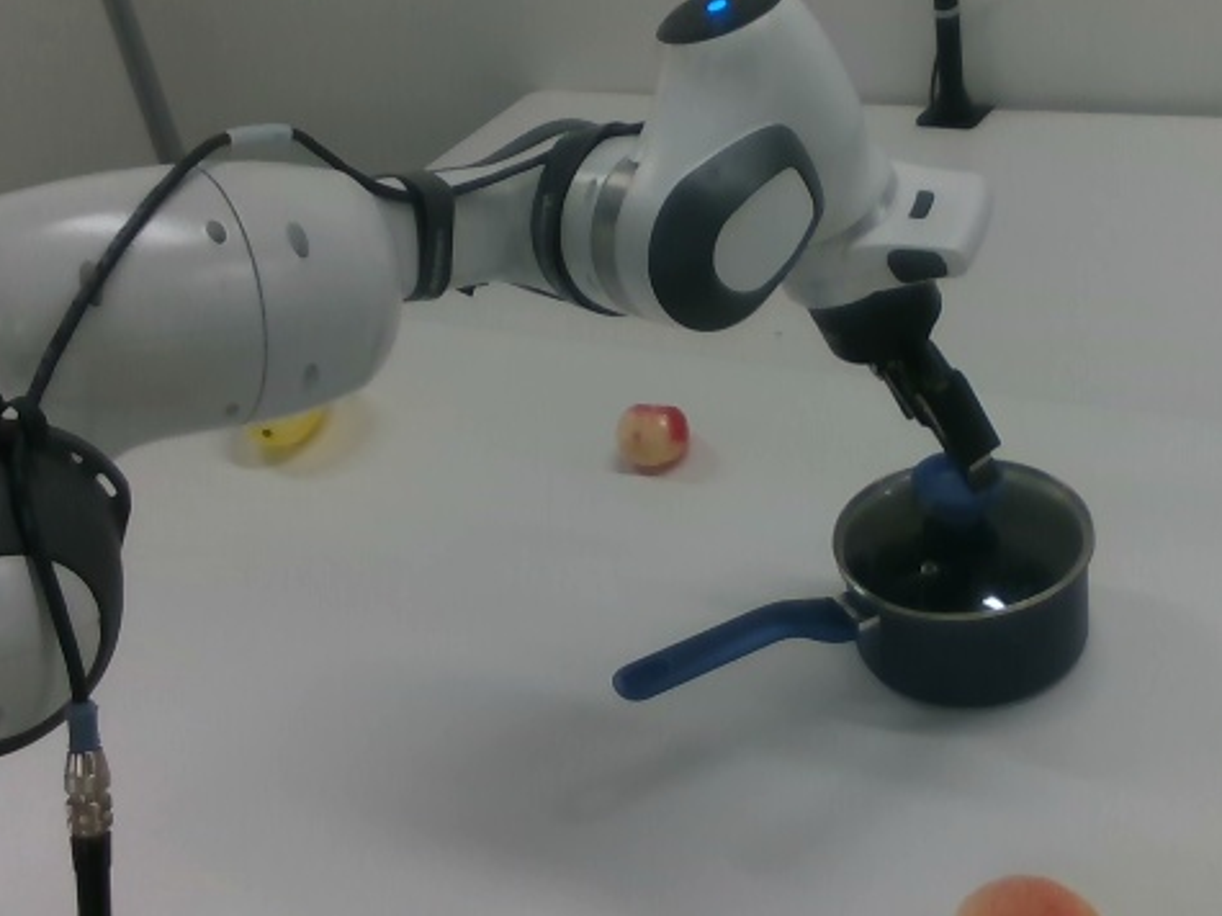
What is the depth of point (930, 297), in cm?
90.8
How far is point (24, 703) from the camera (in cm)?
53.1
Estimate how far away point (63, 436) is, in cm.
55.6
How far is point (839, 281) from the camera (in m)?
0.864
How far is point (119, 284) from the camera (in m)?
0.577
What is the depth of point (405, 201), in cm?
77.6
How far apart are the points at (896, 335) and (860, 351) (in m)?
0.023
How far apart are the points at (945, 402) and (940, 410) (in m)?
0.005
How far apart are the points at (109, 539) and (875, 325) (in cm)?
46.7
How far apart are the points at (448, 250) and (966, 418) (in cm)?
31.3
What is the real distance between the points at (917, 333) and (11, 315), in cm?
50.6
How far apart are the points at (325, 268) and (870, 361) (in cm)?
38.2
